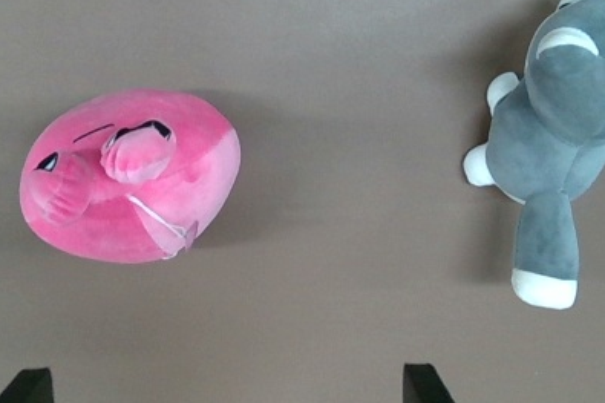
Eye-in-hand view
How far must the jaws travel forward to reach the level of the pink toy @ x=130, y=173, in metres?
0.239 m
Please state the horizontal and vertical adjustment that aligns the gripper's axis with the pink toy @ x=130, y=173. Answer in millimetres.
left: 79 mm and up: 23 mm
